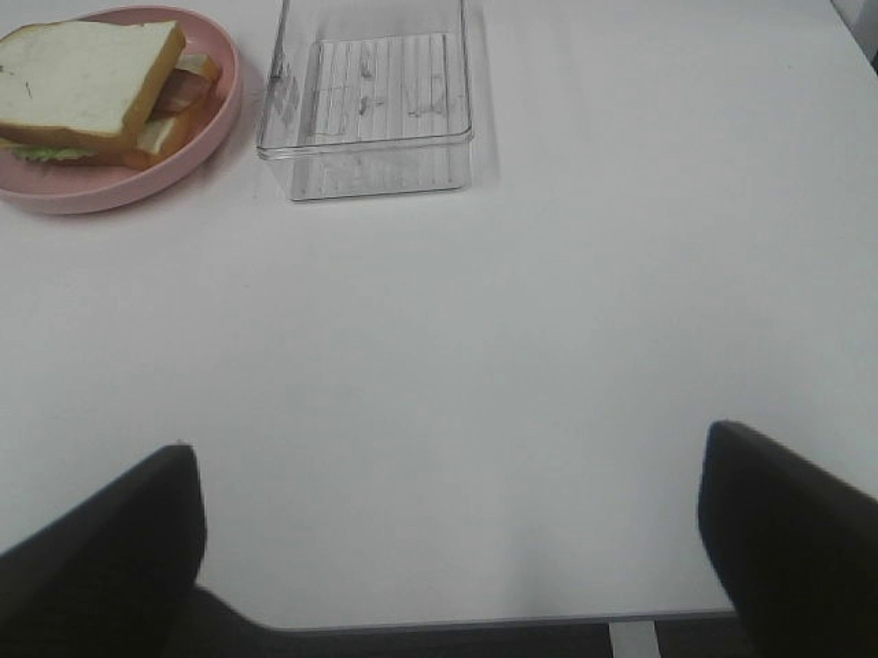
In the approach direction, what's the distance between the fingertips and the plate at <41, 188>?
36.3 cm
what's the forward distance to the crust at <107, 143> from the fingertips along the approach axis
35.3 cm
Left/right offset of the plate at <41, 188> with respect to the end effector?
25.8 cm left
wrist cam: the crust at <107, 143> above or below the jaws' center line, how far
1.1 cm up
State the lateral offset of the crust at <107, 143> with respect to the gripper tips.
20.5 cm left
